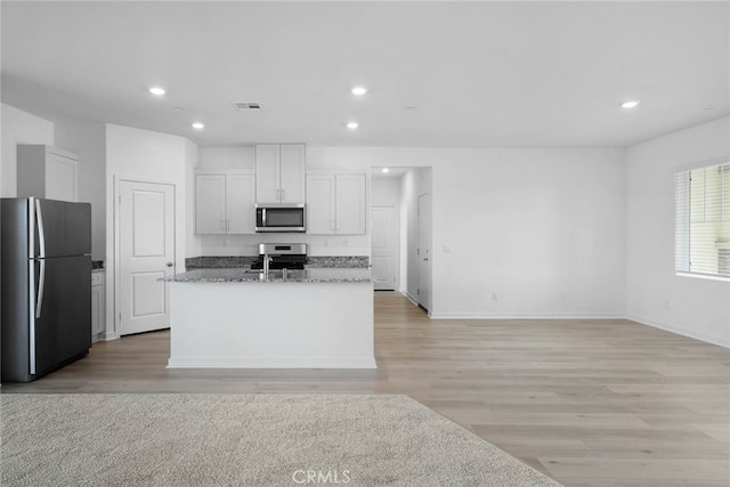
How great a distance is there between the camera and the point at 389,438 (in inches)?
100

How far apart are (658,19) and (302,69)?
97.4 inches

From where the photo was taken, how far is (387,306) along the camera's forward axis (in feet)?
24.9

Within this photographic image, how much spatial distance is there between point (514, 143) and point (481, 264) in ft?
6.07

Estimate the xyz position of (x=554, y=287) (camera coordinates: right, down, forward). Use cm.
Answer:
(292, 68, 638)

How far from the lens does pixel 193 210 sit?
19.8 feet

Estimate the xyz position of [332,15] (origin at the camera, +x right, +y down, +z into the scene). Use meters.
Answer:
(-0.20, -1.41, 2.56)

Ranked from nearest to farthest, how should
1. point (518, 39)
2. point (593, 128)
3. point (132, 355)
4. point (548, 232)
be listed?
point (518, 39) → point (132, 355) → point (593, 128) → point (548, 232)

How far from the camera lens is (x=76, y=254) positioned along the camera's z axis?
4184 millimetres

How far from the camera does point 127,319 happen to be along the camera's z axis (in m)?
5.18

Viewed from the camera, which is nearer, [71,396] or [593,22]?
[593,22]

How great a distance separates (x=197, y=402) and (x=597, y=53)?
3956mm

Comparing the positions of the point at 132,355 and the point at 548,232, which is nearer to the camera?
the point at 132,355

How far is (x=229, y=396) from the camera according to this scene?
127 inches

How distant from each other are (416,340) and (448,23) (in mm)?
3504

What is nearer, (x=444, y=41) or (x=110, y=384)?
(x=444, y=41)

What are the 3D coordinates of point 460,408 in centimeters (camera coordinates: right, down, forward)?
(69, 119, 299)

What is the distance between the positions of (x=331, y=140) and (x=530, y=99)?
2.80 meters

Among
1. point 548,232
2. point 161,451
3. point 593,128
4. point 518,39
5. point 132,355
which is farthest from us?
point 548,232

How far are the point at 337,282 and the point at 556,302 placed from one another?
4.08 meters

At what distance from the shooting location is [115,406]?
3.04 m

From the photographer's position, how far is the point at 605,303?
6383 millimetres

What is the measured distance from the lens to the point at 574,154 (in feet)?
20.9
